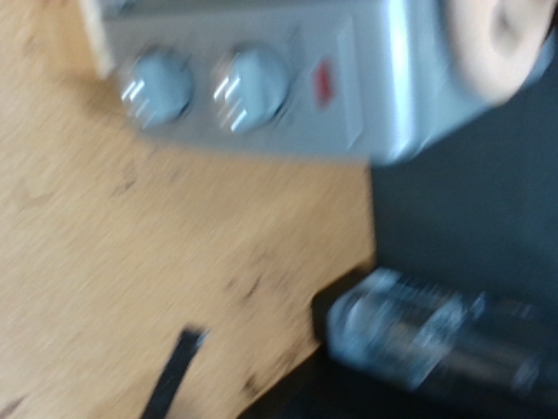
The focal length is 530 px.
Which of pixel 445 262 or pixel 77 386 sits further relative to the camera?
pixel 445 262

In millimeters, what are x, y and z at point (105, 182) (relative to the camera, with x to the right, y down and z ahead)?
(-138, -19, 406)

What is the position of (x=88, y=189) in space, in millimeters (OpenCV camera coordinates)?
(-148, -13, 397)

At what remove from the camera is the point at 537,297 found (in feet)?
1.917

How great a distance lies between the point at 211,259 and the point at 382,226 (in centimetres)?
27.7

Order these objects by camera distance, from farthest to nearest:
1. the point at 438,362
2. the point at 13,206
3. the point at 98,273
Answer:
the point at 438,362
the point at 98,273
the point at 13,206

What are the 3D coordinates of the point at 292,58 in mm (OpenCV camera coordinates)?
(2, -68, 245)

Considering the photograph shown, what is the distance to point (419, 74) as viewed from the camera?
0.237m

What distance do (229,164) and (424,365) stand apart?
0.307m

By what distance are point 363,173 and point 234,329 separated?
0.842ft

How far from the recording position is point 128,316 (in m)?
0.445

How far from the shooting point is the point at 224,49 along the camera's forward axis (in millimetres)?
261

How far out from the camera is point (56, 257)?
38.9cm

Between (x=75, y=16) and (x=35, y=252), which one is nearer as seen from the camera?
(x=75, y=16)

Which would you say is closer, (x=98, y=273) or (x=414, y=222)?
(x=98, y=273)

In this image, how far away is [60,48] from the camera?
340mm

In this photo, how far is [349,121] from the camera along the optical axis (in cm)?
24.6

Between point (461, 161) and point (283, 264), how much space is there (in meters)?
0.223

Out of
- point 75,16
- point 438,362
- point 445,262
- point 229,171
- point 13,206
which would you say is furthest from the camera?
point 445,262

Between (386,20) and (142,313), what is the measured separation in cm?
33.1

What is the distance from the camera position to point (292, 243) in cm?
58.8

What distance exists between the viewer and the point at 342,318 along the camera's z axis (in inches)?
24.59

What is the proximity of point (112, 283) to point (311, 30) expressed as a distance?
0.280 m
